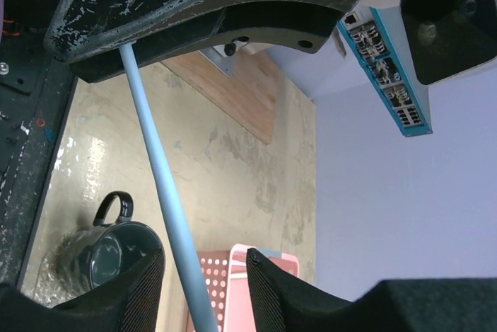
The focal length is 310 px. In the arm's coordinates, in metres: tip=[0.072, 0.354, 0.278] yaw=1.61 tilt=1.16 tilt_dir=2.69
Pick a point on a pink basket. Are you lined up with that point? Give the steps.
Pink basket: at (222, 263)
Where the gripper would land if lowered straight down: (19, 244)
Offset right in the picture ≈ 0.248 m
Offset up in the picture ≈ -0.032 m
Picture right, in the arm's axes = (cos(yaw), sin(yaw)) = (cos(1.61), sin(1.61)) = (-0.039, 0.999)
Picture up, in the arm's axes = (-sin(yaw), cos(yaw)) = (-0.999, -0.039)
Move = offset right × picture right + offset up × picture up = 0.248 × (-0.039, 0.999) + (-0.032) × (-0.999, -0.039) = (0.022, 0.249) m
Goal = tip + move = (0.072, 0.354) + (0.022, 0.249) = (0.094, 0.603) m
Length of the move = √(0.022² + 0.249²) = 0.250 m
Lined up (within 0.02 m)? 0.250 ≥ 0.02, so no
